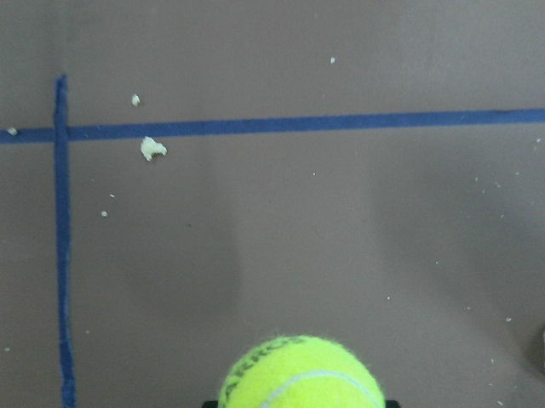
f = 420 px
From where the camera sits, does the point at column 282, row 385 lie nearer than the point at column 232, row 269? Format: JSON
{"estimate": true}
Depth estimate for the point at column 490, row 212, please. I need it in inches. Format: JSON
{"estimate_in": 10.6}
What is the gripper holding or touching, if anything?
A tennis ball
Depth of the held ball at column 299, row 376 from the viewer (inches)? Format: JSON
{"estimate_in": 6.0}
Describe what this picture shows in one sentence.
A bright yellow-green tennis ball is at the bottom edge of the view, above a grey surface marked with blue lines and scattered with small pale specks.
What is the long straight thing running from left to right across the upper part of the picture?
A blue line, possibly tape
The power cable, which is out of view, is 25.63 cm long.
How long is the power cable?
25.63 cm
